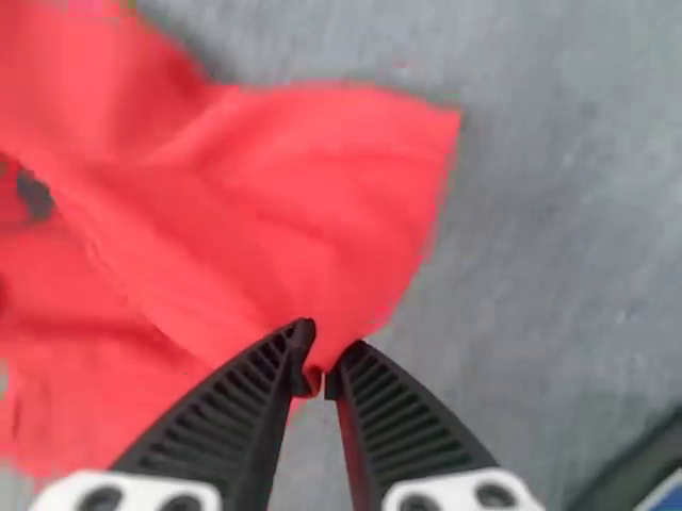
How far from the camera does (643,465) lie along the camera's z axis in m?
0.269

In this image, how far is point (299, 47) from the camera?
0.830 ft

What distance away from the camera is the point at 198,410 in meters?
0.095

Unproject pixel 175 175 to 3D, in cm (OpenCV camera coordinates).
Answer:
(-8.5, -3.9, 23.1)

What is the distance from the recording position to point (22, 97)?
0.740 ft

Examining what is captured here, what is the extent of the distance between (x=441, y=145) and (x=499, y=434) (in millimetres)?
163

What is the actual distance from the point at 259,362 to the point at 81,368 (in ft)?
0.521

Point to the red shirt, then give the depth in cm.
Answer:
(257, 224), 23.4 cm

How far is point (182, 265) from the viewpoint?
219mm

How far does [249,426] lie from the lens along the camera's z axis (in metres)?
0.092

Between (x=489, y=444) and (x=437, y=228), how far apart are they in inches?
4.92

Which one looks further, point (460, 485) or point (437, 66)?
point (437, 66)

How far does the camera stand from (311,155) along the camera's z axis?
0.238m

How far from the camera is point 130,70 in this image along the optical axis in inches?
8.97

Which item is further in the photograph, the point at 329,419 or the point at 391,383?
the point at 329,419

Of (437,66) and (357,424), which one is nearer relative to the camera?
(357,424)

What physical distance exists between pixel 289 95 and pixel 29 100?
4.79 inches

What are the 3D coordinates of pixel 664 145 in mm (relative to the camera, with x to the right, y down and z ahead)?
(181, -64, 278)
